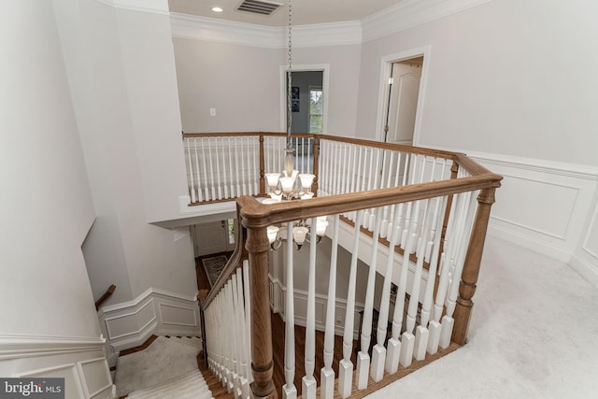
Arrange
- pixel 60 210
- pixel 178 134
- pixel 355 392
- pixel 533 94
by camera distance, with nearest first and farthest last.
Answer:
1. pixel 355 392
2. pixel 60 210
3. pixel 533 94
4. pixel 178 134

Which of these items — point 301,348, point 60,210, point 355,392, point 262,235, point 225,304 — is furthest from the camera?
point 301,348

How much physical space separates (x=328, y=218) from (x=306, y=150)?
667cm

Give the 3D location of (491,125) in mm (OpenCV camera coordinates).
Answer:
(2041, -785, 3068)

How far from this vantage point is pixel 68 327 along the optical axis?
81.2 inches

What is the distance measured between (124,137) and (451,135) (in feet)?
12.5

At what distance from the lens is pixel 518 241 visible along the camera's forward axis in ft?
9.61

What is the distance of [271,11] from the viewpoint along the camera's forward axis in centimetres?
433

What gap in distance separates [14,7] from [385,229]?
3266 millimetres

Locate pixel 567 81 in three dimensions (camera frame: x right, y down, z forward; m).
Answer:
(2.26, -0.99, 2.43)

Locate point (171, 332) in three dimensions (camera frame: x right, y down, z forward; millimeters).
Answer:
(-1888, 1964, 4273)

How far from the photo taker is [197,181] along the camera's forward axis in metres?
4.14

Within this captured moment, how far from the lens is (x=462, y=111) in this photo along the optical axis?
133 inches

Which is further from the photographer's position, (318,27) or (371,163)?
(318,27)

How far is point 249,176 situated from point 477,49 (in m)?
3.26

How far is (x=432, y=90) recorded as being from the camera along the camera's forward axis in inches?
147

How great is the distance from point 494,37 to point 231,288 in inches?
138

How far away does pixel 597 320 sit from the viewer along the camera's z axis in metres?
1.85

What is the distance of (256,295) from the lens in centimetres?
96

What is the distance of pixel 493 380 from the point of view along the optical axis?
1401 millimetres

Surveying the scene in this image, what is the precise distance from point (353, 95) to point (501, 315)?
4128mm

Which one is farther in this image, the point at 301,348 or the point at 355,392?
the point at 301,348
